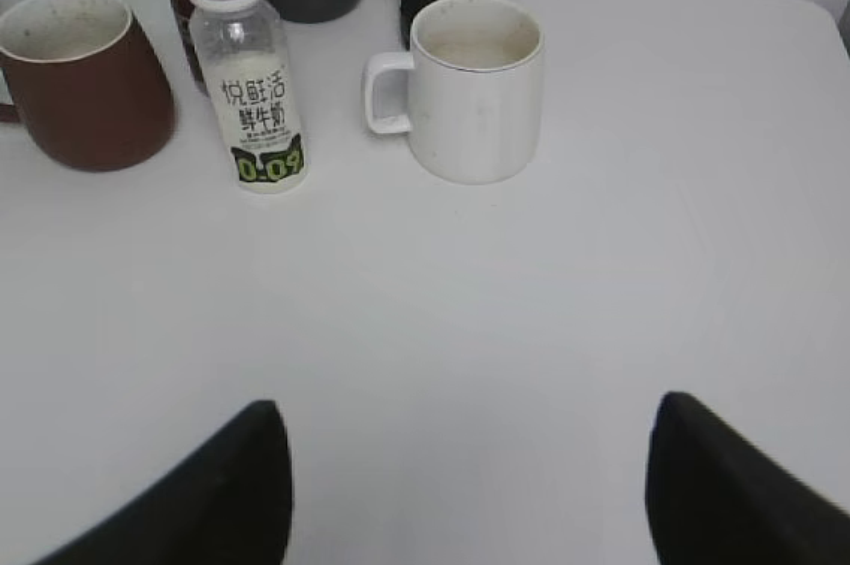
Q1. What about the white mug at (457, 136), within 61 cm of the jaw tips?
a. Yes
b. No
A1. a

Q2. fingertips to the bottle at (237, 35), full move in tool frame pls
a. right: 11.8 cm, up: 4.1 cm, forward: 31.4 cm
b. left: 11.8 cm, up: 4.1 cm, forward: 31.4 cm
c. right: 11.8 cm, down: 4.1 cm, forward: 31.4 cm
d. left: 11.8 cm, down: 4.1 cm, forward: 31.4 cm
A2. b

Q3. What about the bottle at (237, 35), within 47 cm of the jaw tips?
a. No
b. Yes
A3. b

